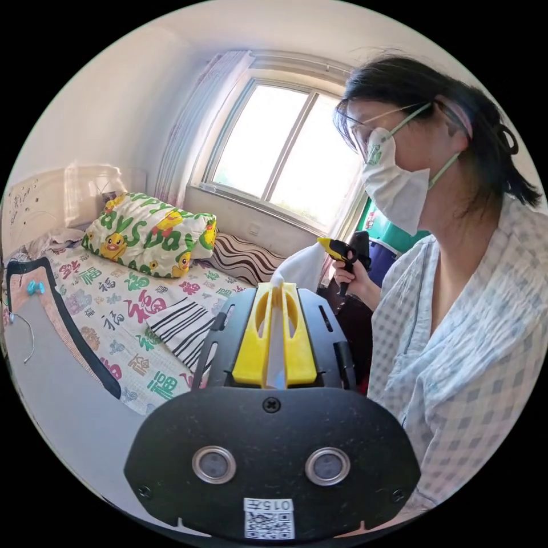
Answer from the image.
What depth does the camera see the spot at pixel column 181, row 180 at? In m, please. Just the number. 1.349
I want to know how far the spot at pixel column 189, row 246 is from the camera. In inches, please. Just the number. 40.2
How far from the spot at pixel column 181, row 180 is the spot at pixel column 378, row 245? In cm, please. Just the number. 193.4
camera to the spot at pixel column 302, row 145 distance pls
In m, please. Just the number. 1.397
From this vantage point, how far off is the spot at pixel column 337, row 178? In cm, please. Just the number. 148.6
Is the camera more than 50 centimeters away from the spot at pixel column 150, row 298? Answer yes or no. Yes.
